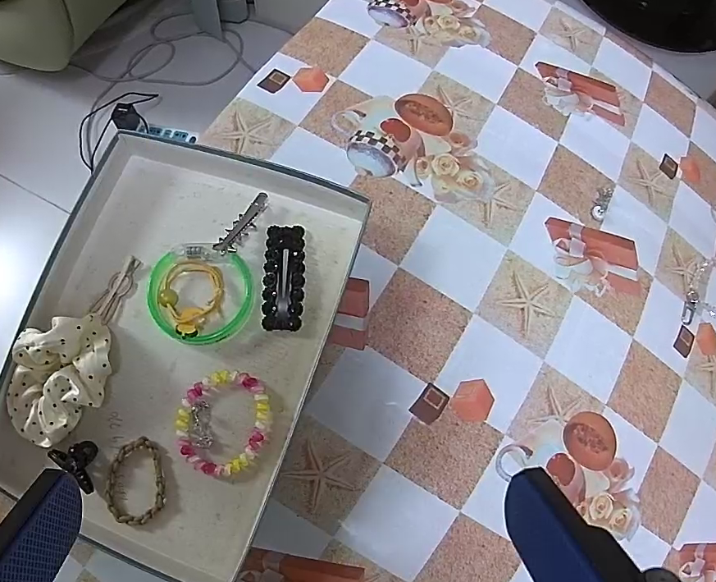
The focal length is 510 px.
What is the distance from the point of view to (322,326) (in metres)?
0.35

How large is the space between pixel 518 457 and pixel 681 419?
0.538ft

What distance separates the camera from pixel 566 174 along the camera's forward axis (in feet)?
1.36

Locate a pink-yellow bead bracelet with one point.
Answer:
(224,425)

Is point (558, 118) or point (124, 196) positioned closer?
point (124, 196)

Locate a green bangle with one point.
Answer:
[201, 296]

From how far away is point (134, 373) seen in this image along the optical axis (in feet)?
1.07

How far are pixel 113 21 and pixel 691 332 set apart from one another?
1.42 meters

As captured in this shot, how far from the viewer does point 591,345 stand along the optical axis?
371mm

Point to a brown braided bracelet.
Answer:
(139, 481)

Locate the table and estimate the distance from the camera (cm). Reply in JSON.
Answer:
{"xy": [470, 345], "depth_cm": 36.2}

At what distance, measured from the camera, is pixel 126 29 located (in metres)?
1.11

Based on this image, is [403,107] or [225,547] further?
[403,107]

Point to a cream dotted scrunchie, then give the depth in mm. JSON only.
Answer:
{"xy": [60, 382], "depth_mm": 290}

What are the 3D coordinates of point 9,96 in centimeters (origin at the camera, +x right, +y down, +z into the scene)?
(-89.4, -54.3, 103.2)

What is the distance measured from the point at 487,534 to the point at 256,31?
119.6 centimetres

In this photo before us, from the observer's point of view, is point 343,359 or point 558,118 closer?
point 343,359

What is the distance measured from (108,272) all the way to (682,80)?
124.5 centimetres

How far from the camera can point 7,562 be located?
2.59 inches

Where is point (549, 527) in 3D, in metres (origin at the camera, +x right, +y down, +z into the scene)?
(0.040, 0.046, 0.090)

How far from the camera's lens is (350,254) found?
34.2cm

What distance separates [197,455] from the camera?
31.5 cm

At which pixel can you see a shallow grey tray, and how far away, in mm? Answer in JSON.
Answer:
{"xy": [109, 165], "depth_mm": 357}
